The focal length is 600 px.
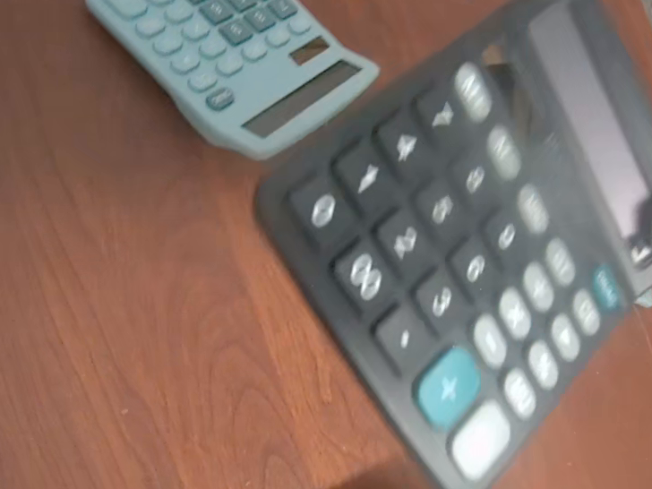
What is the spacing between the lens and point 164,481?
1.055 feet

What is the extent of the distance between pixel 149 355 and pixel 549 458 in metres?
0.283

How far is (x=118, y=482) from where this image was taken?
0.314 meters

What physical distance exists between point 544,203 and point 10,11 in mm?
319

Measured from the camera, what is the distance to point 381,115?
0.183 metres

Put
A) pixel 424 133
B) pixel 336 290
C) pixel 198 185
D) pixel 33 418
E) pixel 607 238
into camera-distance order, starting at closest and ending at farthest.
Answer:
pixel 336 290 < pixel 424 133 < pixel 607 238 < pixel 33 418 < pixel 198 185

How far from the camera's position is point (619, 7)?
0.660 m

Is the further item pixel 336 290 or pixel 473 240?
pixel 473 240

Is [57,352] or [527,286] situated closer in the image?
[527,286]

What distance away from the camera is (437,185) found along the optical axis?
188 mm

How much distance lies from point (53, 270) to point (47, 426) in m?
0.074

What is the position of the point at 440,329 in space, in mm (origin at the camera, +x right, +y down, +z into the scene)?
(36, 24, 179)

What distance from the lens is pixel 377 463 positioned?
0.367 metres

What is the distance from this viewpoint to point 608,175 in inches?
8.76

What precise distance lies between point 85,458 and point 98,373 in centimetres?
3.9

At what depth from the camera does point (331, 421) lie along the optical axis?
36.6 cm

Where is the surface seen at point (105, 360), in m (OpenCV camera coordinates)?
(-0.109, 0.057, 0.331)

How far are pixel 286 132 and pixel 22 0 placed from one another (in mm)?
158

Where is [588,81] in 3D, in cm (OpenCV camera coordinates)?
(10.3, -5.9, 22.2)

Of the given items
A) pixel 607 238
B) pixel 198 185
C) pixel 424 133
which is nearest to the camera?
pixel 424 133

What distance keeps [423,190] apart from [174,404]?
0.687ft

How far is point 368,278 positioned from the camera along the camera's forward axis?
0.169 m

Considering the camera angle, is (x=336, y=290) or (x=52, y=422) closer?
(x=336, y=290)
